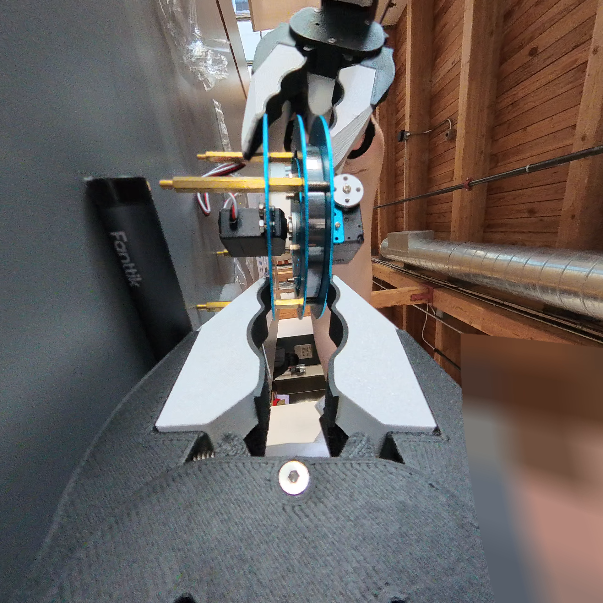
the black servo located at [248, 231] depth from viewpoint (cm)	13
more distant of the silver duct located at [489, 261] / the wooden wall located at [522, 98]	wooden wall
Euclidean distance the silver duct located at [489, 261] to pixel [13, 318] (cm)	246
